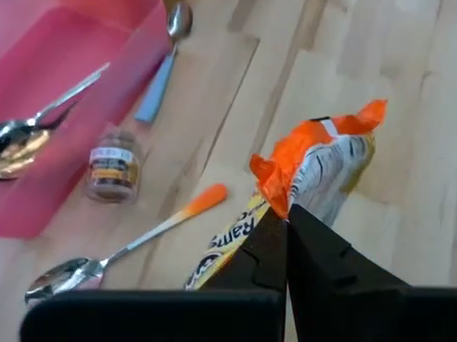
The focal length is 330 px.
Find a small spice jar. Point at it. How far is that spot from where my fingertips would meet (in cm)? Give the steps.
Where the fingertips would meet: pixel (282, 218), depth ≈ 11.0 cm
Small spice jar: pixel (112, 164), depth ≈ 26.5 cm
Forward = object depth - fingertip depth = 26.5 - 11.0 = 15.5 cm
Right of the fingertips ≈ -12.1 cm
Down from the fingertips ≈ -1.5 cm
Straight-line distance = √(forward² + right² + down²) = √(15.5² + (-12.1)² + (-1.5)²) = 19.7 cm
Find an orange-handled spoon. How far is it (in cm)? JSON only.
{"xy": [204, 200], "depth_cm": 29.0}
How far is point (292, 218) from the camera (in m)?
0.094
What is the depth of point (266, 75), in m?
0.347
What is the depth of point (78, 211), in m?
0.291
